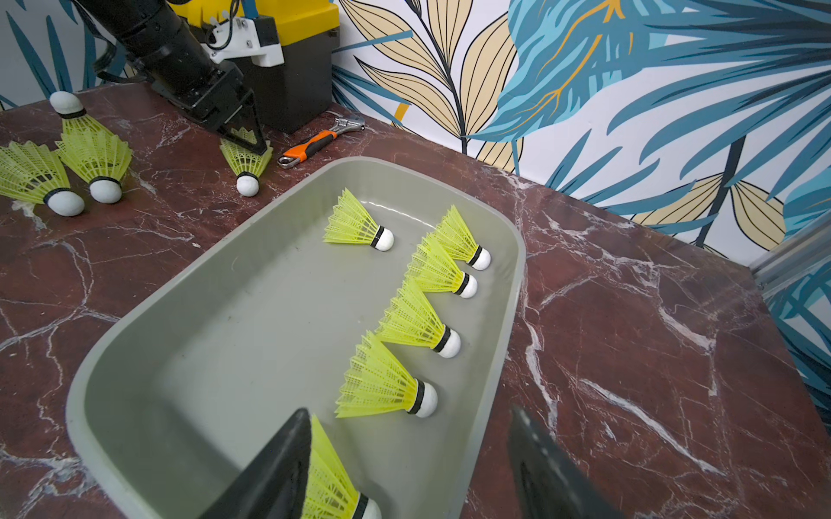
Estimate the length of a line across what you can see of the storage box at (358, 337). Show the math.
True size ≈ 29.9 cm
Opposite edges: (100, 337), (508, 337)
Size in pixels = 508 - 100 = 408 px
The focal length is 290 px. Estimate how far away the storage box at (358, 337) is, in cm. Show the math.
Distance from the camera = focal length × true size / size in pixels = 290 × 29.9 / 408 = 21.3 cm
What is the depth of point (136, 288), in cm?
29.2
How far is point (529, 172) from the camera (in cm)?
56.1
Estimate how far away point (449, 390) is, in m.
0.267
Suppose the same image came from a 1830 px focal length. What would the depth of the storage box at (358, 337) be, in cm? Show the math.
Distance from the camera = focal length × true size / size in pixels = 1830 × 29.9 / 408 = 134.1 cm
